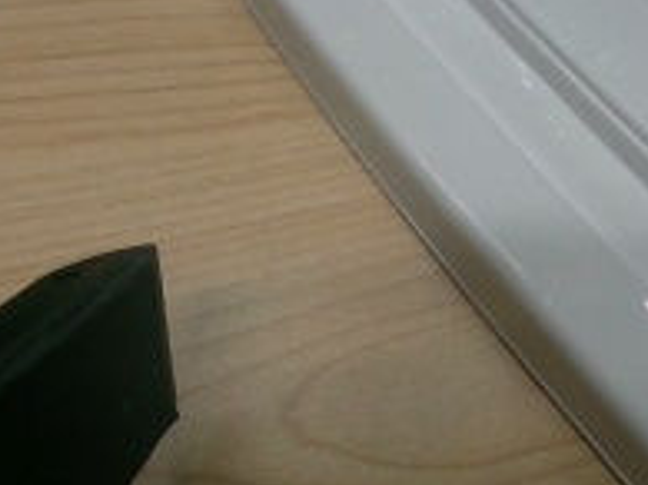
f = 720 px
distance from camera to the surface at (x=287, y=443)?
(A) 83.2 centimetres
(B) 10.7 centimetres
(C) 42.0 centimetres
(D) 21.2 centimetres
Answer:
B
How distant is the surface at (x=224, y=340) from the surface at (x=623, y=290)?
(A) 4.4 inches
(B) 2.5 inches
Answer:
B
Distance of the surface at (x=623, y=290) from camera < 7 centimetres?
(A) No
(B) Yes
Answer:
A
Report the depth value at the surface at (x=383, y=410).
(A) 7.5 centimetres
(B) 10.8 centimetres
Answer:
B
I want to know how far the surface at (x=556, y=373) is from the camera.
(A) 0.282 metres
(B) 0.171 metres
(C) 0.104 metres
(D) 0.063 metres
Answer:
C
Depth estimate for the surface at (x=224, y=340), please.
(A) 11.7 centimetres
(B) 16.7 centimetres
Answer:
A
